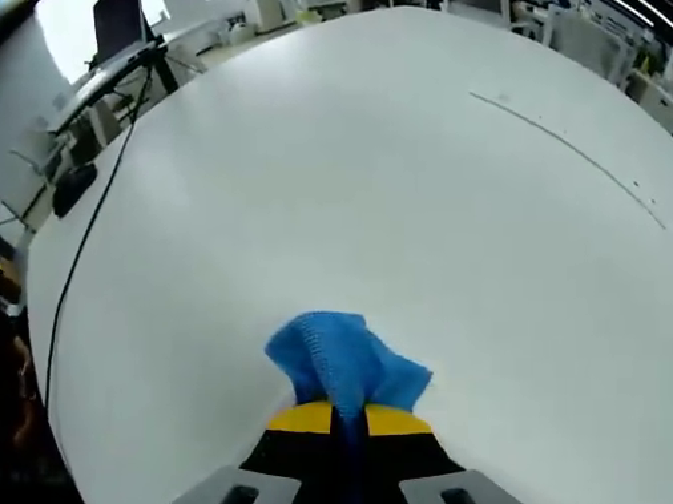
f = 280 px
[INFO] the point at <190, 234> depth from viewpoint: 198 mm
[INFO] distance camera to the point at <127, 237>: 211 mm
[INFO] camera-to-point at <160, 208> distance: 222 mm
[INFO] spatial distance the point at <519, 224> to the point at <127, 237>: 330 mm
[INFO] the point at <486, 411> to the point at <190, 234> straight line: 231 mm
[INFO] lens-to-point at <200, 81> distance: 400 mm
